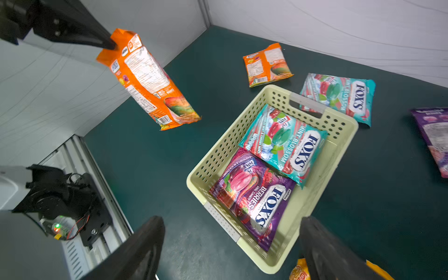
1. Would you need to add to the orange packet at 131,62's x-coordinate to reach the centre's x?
Yes.
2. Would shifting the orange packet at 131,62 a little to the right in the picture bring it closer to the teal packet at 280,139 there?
Yes.
